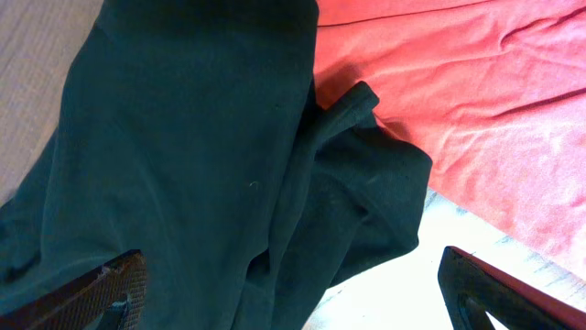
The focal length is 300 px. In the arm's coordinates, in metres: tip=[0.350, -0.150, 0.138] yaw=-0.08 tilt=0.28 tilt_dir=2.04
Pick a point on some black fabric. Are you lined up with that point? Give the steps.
Black fabric: at (304, 197)
Spot straight below the gripper: (317, 179)
Gap right in the image: about -0.010 m
Gap up in the image: about -0.013 m
Image right, in the arm's axes = (cos(yaw), sin(yaw)) = (cos(-0.08), sin(-0.08)) = (0.997, -0.080)
Image up, in the arm's axes = (-sin(yaw), cos(yaw)) = (0.080, 0.997)
Move = gap right * image right + gap up * image up = -0.010 * (0.997, -0.080) + (-0.013) * (0.080, 0.997) = (-0.011, -0.012) m
Target = tip + move = (0.350, -0.150) + (-0.011, -0.012) = (0.339, -0.162) m
Distance to move = sqrt((-0.011)^2 + (-0.012)^2) = 0.016 m
Lined up (within 0.02 m)? 0.016 < 0.02, so yes
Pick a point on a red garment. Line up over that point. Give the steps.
Red garment: at (471, 67)
Spot straight below the gripper: (317, 179)
Gap right in the image: about 0.102 m
Gap up in the image: about 0.079 m
Image right, in the arm's axes = (cos(yaw), sin(yaw)) = (cos(-0.08), sin(-0.08)) = (0.997, -0.080)
Image up, in the arm's axes = (-sin(yaw), cos(yaw)) = (0.080, 0.997)
Move = gap right * image right + gap up * image up = 0.102 * (0.997, -0.080) + 0.079 * (0.080, 0.997) = (0.108, 0.071) m
Target = tip + move = (0.350, -0.150) + (0.108, 0.071) = (0.458, -0.079) m
Distance to move = sqrt(0.108^2 + 0.071^2) = 0.129 m
Lined up before moving (within 0.02 m)? 0.129 >= 0.02, so no
